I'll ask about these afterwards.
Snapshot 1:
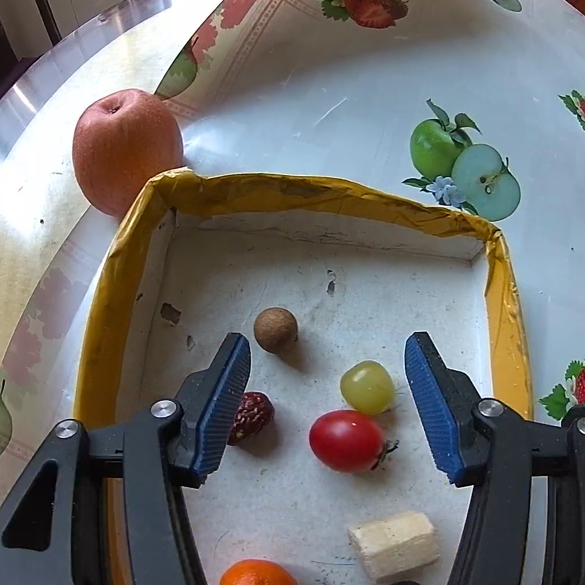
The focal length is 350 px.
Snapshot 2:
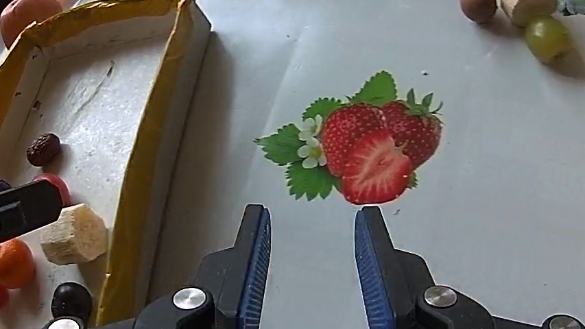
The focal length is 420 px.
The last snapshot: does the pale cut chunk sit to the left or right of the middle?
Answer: left
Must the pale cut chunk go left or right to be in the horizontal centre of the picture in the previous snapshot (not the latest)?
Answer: left
